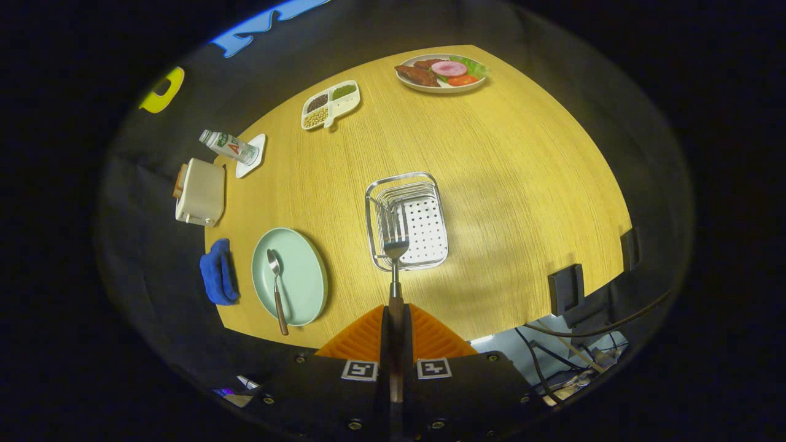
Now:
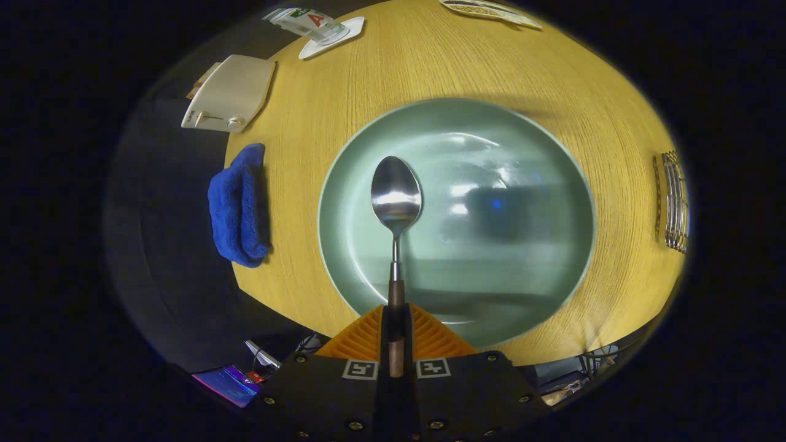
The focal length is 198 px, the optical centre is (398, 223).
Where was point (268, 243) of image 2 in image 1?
[237, 292]
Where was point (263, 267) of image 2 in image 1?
[236, 306]
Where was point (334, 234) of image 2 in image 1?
[258, 283]
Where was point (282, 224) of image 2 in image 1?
[243, 282]
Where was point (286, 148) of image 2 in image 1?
[239, 243]
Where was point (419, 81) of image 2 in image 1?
[278, 213]
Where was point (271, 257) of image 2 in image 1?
[240, 299]
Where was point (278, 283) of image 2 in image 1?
[245, 314]
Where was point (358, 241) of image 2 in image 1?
[266, 285]
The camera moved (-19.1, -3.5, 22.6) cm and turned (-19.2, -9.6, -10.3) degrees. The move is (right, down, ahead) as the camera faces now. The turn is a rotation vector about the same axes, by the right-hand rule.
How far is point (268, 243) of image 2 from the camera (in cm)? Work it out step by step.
Same point in image 1: (237, 292)
Lens distortion: too large to triangulate
Depth ≈ 24.1 cm
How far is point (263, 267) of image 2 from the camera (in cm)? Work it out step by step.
Same point in image 1: (236, 306)
Lens distortion: too large to triangulate
Depth ≈ 26.6 cm
